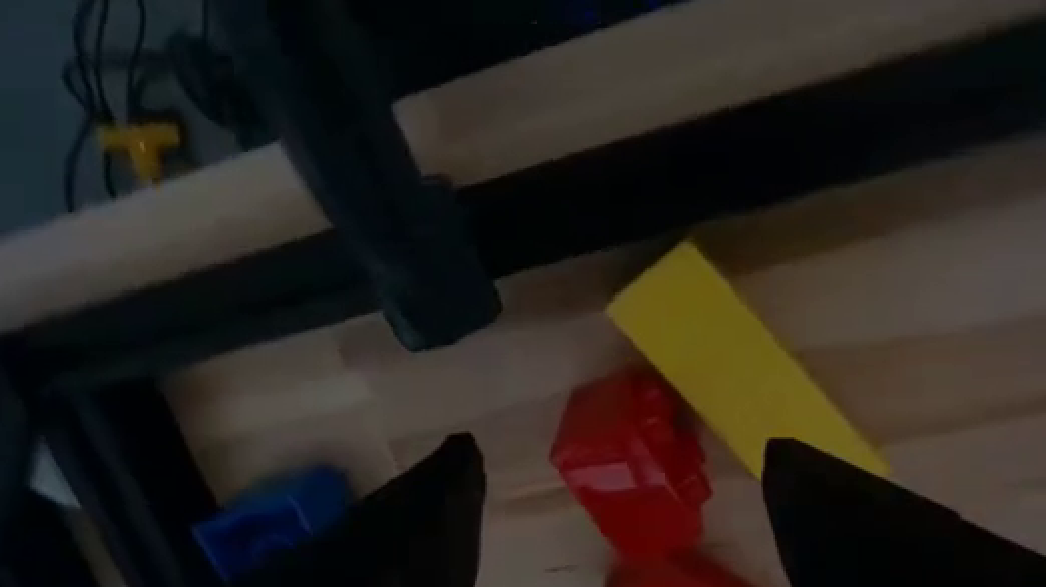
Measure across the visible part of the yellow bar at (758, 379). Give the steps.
Actual size ≈ 2.4 cm
Opposite edges: (708, 424), (791, 351)
Size in the image = sqrt((791 - 708)^2 + (424 - 351)^2) = 111 px
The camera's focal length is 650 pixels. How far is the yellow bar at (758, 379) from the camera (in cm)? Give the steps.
Distance = focal length * actual size / size in the image = 650 * 2.4 / 111 = 14.1 cm
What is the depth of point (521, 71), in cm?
14.1
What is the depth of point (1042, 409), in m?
0.149
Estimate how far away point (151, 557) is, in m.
0.173
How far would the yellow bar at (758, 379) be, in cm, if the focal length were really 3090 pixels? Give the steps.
Distance = focal length * actual size / size in the image = 3090 * 2.4 / 111 = 66.8 cm
